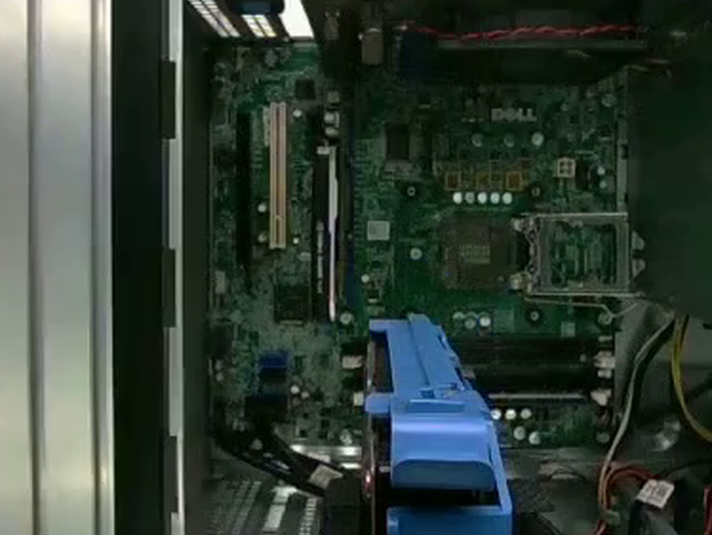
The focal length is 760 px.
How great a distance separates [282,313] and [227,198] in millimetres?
76

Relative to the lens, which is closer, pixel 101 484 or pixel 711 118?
pixel 711 118

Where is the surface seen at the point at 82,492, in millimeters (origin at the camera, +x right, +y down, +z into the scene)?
(-174, 143, 493)

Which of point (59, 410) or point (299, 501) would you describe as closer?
point (299, 501)

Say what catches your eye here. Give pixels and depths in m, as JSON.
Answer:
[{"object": "disk", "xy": [433, 425], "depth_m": 0.135}]

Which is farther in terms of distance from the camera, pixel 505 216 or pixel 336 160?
pixel 505 216

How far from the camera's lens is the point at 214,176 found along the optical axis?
45.4 cm

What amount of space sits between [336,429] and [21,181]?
25.1 centimetres

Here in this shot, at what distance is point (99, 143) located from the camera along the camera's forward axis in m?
0.476

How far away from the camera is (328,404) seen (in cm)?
46.2

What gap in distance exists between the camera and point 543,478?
0.470 m

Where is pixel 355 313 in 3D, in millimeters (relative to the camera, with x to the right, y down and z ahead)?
(0, 27, 459)

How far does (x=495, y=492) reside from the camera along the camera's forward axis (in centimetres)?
13.4

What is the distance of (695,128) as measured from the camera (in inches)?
13.89

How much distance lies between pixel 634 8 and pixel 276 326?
0.267 meters

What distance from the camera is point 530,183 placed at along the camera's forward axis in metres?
0.449

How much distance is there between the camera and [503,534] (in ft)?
0.424

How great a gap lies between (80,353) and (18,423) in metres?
0.061
